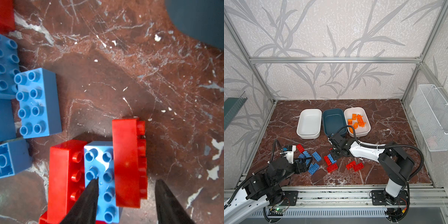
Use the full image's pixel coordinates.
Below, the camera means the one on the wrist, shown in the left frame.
Prompt: Estimate how far from the lens the small red plastic brick at column 126, row 155 is. A rough figure will do. Tell me briefly.
Response: Estimated at 10 cm.

Prompt: Estimate how far from the lens pixel column 45, row 176 is. A rough figure will do. Tell me briefly.
Response: Estimated at 16 cm.

Prompt: Estimate how far from the lens pixel column 116, row 166 is. A rough figure will do. Tell me briefly.
Response: Estimated at 10 cm.

Prompt: Estimate how far from the lens pixel column 186, row 181 is. A rough figure will do. Tell me briefly.
Response: Estimated at 11 cm.

Prompt: Estimate how far from the lens pixel column 75, row 35 is. A rough figure will do. Tell me briefly.
Response: Estimated at 14 cm.

Prompt: Estimate how far from the lens pixel column 183, row 119 is. A rough figure will do. Tell me briefly.
Response: Estimated at 11 cm.

Prompt: How far off is pixel column 93, row 90 from whoever took this picture? A rough figure will do. Tell me briefly.
Response: 14 cm.

